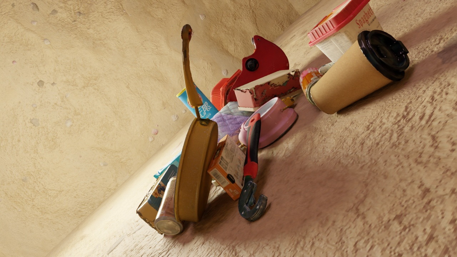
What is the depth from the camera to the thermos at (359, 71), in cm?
52.5
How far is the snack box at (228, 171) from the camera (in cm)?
63.8
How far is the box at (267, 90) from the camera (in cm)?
83.5
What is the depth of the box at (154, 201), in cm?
78.3
